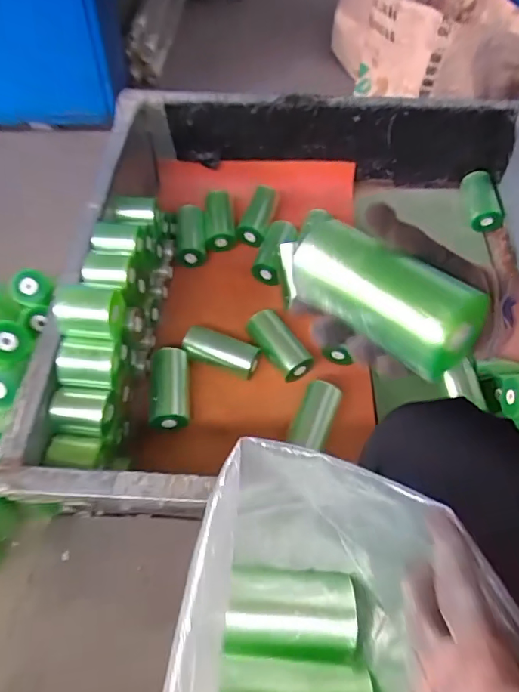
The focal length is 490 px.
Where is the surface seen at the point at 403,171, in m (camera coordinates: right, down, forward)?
(0.315, -0.382, 1.050)

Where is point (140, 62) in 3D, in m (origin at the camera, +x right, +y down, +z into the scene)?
(-0.401, -0.955, 1.625)

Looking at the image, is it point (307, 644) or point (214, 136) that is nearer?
point (307, 644)

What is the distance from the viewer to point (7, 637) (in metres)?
0.623

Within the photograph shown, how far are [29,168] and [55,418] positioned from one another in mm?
1241

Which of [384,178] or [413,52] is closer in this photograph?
[413,52]

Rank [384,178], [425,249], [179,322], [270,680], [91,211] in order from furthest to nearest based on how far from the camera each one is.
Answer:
[384,178], [179,322], [91,211], [270,680], [425,249]

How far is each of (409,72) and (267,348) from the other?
0.656 metres

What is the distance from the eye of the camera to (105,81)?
4.203 ft

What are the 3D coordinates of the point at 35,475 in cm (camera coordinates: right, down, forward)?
(-25.1, 14.5, 55.3)

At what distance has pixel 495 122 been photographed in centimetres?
94.0

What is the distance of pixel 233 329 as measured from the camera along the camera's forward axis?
92.4 centimetres

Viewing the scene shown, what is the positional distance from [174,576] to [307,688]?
322 mm

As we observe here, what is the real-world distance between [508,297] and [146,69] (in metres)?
1.729

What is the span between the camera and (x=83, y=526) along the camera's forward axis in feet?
2.285

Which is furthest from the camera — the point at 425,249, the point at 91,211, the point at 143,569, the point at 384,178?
the point at 384,178

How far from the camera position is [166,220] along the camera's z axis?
916 mm

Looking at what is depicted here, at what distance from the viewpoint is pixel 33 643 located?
0.616 meters

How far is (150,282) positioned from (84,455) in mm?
346

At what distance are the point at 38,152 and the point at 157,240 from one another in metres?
0.915

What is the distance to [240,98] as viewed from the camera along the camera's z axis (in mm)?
938

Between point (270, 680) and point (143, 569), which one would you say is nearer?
point (270, 680)

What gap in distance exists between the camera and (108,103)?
4.364 feet
